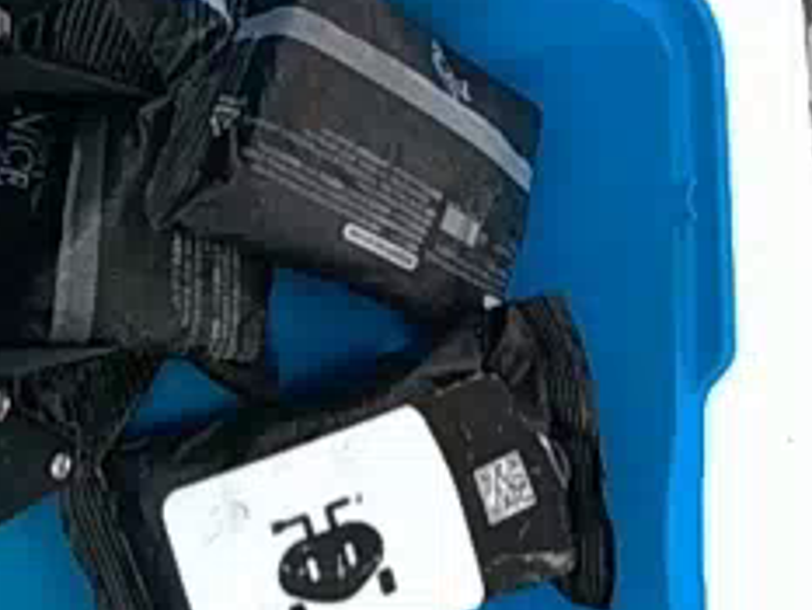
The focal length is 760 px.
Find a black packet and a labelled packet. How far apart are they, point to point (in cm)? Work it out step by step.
Black packet: at (346, 158), depth: about 17.4 cm
Labelled packet: at (54, 273), depth: about 15.1 cm
Difference in the image plane: about 6.2 cm
Depth difference = 17.4 - 15.1 = 2.3 cm
Distance = sqrt(difference in the image plane^2 + depth difference^2) = sqrt(6.2^2 + 2.3^2) = 6.6 cm
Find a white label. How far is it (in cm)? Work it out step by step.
Pixel: (336, 503)
Opposite edges: (186, 594), (457, 504)
Size in the image = sqrt((457 - 186)^2 + (594 - 504)^2) = 286 px
Physical size: about 6.4 cm
Distance = focal length * physical size / size in the image = 760 * 6.4 / 286 = 17.0 cm
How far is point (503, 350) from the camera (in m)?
0.20
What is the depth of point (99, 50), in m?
0.15
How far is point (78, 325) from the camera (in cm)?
14.9
